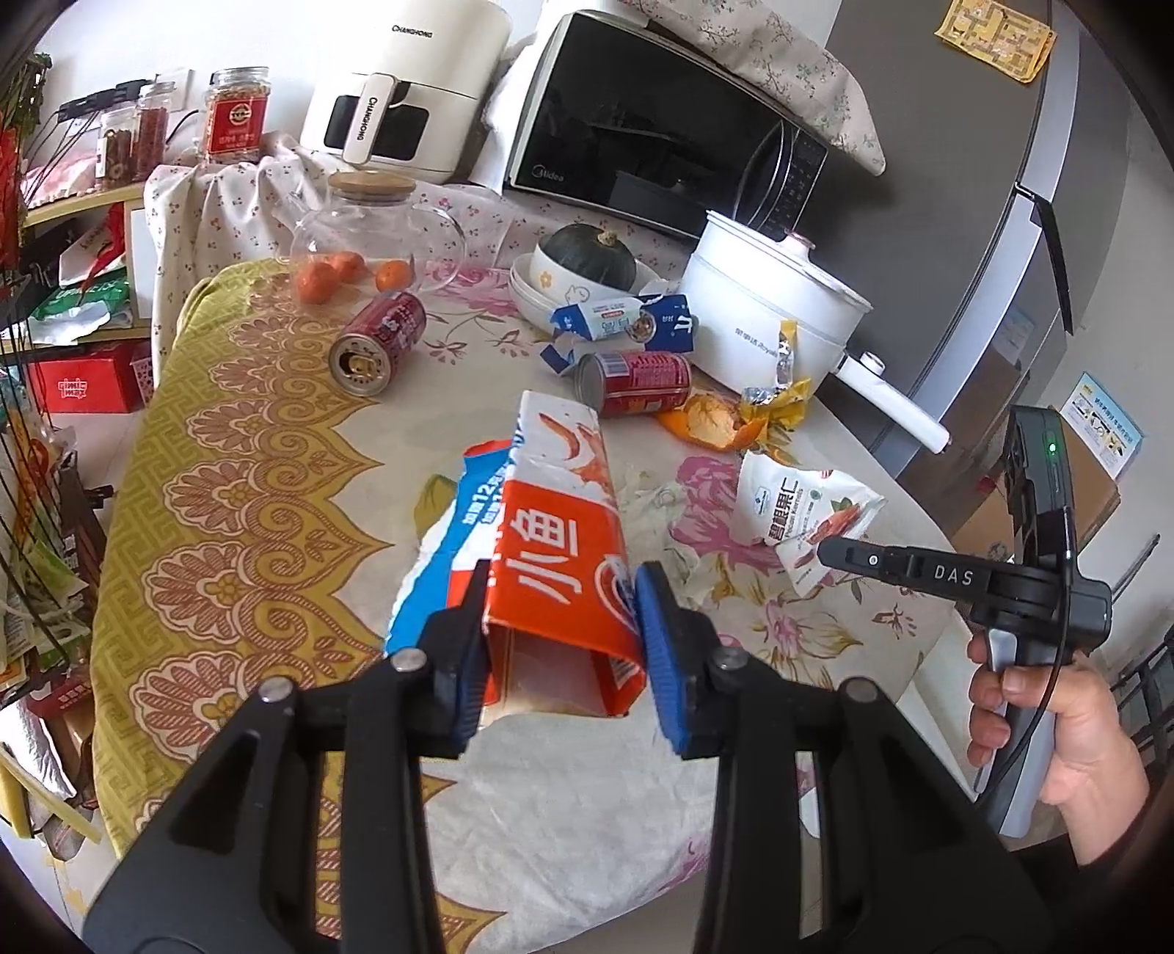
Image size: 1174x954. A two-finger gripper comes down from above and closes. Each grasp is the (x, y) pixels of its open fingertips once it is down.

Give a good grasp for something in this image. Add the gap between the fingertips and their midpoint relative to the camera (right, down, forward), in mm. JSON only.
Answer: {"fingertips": [[340, 327], [441, 357]], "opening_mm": 89, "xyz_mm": [-136, -91, 316]}

